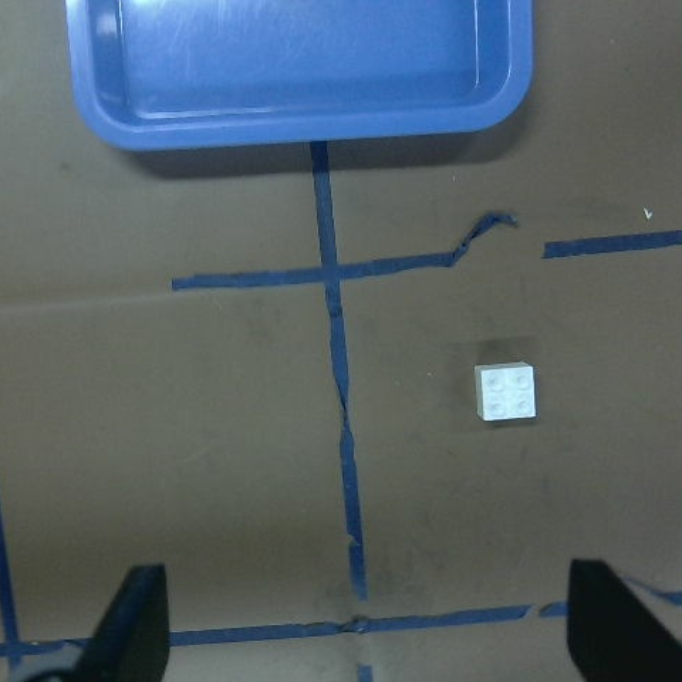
If a hook dragged the block located at (503, 384) horizontally until it reached the nearer side edge of the picture, would it move right or left?
Answer:
right
Say someone nudges the blue tray located at (172, 74) straight away from the middle of the picture. Would it slide right or left?
Answer:
left
